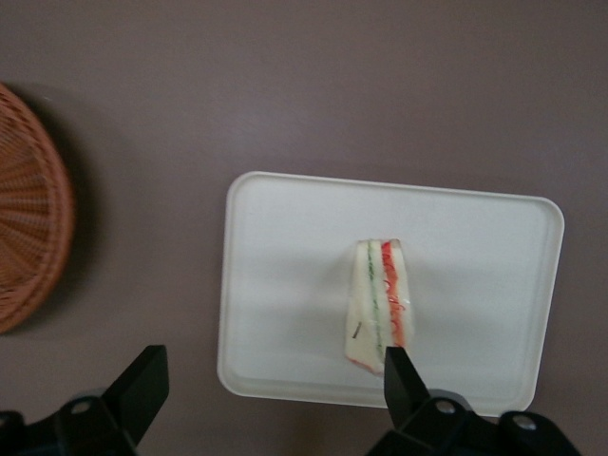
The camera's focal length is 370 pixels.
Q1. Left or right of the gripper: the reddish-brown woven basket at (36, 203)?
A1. left

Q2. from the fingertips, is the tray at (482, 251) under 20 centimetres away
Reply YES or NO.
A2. NO

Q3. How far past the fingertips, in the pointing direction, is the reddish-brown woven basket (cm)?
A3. 25.6

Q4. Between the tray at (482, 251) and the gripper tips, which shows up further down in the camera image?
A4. the gripper tips

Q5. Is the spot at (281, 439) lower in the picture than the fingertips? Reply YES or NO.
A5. YES

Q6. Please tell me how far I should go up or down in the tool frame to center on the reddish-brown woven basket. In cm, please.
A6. up: 4.3

